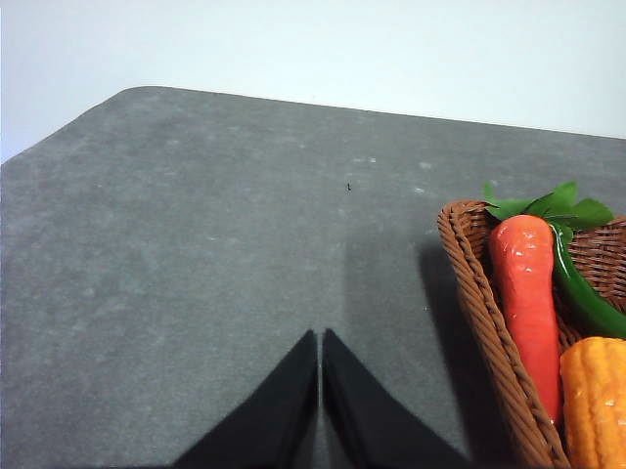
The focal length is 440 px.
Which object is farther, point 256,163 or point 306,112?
point 306,112

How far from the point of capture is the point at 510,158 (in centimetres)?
61.4

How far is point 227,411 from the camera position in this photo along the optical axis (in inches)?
9.51

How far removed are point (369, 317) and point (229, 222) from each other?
0.533ft

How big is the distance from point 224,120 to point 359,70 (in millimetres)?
228

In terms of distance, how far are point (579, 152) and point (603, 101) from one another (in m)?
0.116

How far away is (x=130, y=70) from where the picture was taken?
0.713m

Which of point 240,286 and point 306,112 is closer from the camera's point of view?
point 240,286

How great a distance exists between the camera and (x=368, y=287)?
1.131 ft

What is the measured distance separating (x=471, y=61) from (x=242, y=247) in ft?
1.661

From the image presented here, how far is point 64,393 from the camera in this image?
240 mm

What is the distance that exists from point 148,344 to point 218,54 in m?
0.546

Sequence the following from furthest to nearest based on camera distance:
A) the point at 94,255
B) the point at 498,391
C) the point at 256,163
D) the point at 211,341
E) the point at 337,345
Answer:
the point at 256,163 > the point at 94,255 > the point at 211,341 > the point at 498,391 > the point at 337,345

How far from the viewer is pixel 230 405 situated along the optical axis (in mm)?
245

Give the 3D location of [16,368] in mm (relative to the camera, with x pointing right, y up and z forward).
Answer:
(-174, -76, 250)

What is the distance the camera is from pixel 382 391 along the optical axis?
0.302 ft

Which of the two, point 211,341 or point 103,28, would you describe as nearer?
point 211,341

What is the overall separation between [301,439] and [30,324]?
0.262 meters

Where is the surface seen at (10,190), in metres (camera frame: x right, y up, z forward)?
(-0.288, 0.040, 0.407)

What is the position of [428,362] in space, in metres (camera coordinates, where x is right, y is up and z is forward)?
(0.066, -0.083, 0.287)

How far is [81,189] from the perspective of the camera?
1.388 ft

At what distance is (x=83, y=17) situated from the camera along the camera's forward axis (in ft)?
2.201

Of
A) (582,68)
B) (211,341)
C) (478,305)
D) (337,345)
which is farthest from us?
(582,68)
